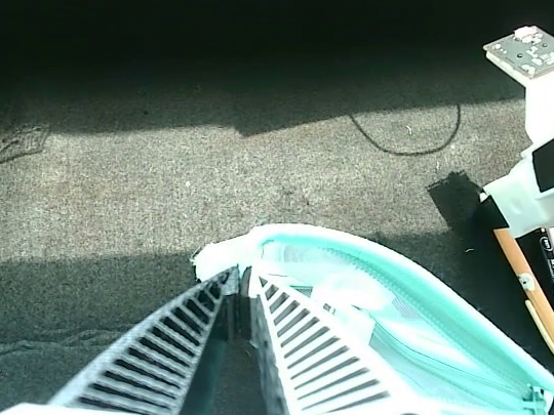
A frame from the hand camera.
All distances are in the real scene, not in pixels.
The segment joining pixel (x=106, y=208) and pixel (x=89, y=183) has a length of 0.018 m.
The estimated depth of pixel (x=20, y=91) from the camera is 0.289 m.
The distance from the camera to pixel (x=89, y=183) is 0.285 m.
